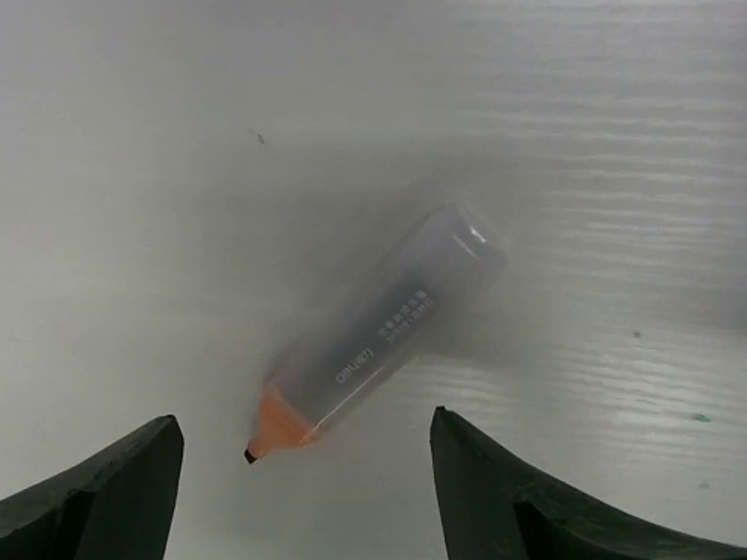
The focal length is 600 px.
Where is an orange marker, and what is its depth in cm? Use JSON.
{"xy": [449, 256], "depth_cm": 15.7}
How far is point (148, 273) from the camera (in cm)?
18.4
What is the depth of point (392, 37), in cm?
14.1
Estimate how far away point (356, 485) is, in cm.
19.6
